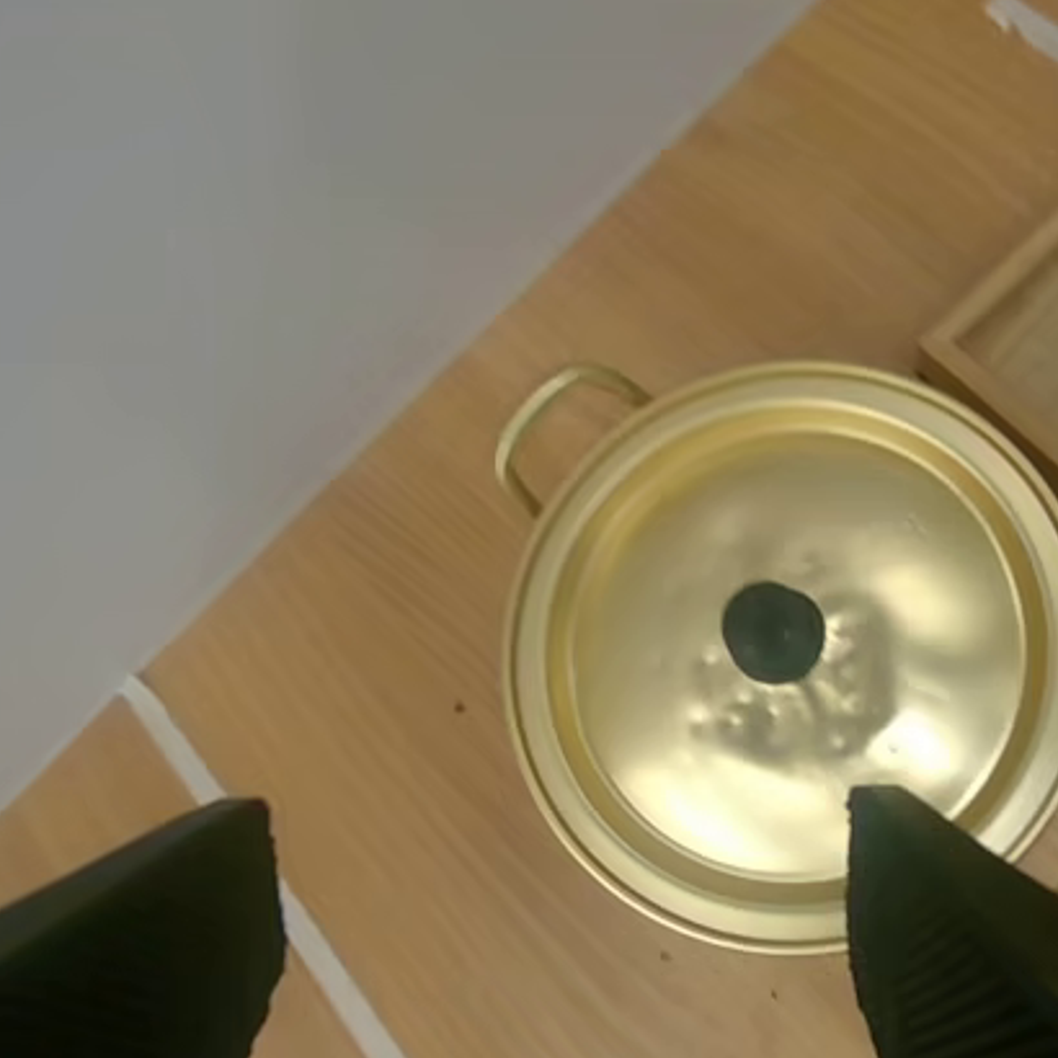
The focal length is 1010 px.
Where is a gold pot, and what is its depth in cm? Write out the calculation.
Location: (806, 584)
Edges: (799, 365), (820, 950)
Apparent size = sqrt((820 - 799)^2 + (950 - 365)^2) = 585 px
Real size: about 16.9 cm
Distance = focal length * real size / apparent size = 1010 * 16.9 / 585 = 29.2 cm
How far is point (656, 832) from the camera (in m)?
0.29
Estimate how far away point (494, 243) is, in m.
0.39
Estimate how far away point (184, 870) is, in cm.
9.9
